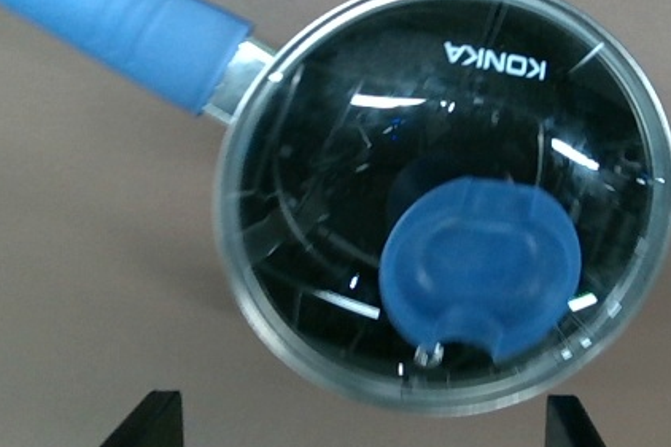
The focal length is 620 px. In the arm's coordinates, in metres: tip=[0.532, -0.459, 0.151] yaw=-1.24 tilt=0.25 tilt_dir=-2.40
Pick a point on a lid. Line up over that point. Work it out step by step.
Lid: at (528, 150)
Going straight down, the gripper lands at: (359, 289)
Error right in the picture ≈ 0.061 m
Error up in the picture ≈ 0.050 m
Picture right, in the arm's axes = (cos(yaw), sin(yaw)) = (cos(-1.24), sin(-1.24)) = (0.325, -0.946)
Picture up, in the arm's axes = (-sin(yaw), cos(yaw)) = (0.946, 0.325)
Move = error right · picture right + error up · picture up = 0.061 · (0.325, -0.946) + 0.050 · (0.946, 0.325) = (0.067, -0.041) m
Target = tip + move = (0.532, -0.459) + (0.067, -0.041) = (0.599, -0.500) m
Length of the move = √(0.067² + (-0.041)²) = 0.079 m
Already lined up (within 0.02 m)? 0.079 ≥ 0.02, so no
